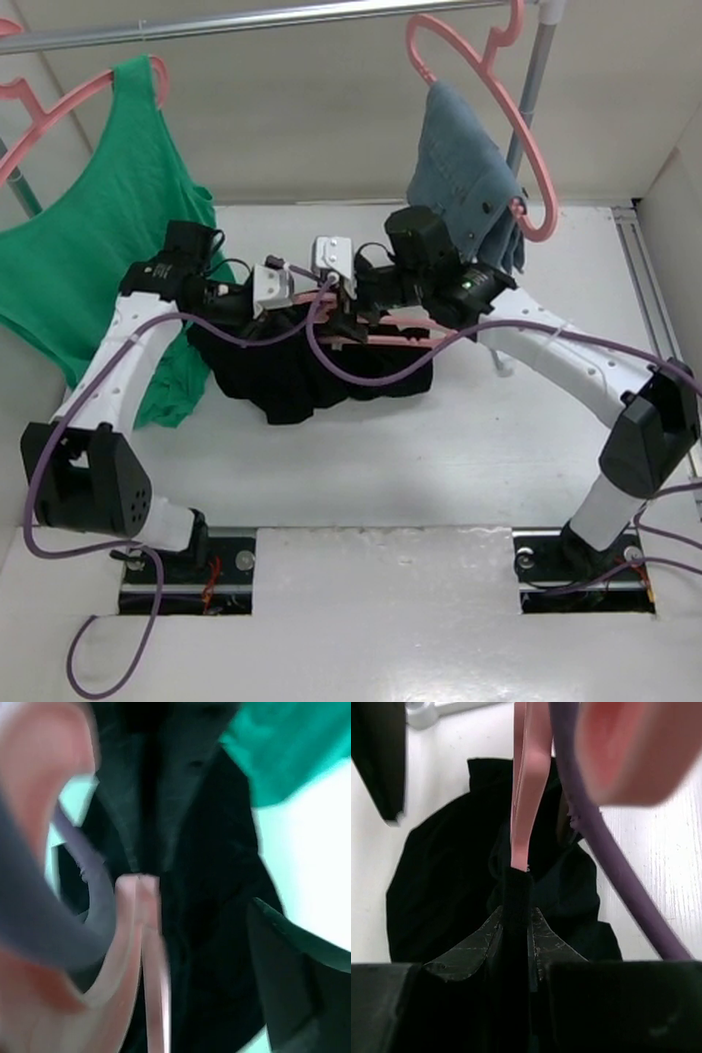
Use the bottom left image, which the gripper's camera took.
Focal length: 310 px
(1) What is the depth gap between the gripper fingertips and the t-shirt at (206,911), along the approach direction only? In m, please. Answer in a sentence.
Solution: The approach depth from the fingertips to the t-shirt at (206,911) is about 0.112 m.
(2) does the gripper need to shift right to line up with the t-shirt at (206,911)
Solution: yep
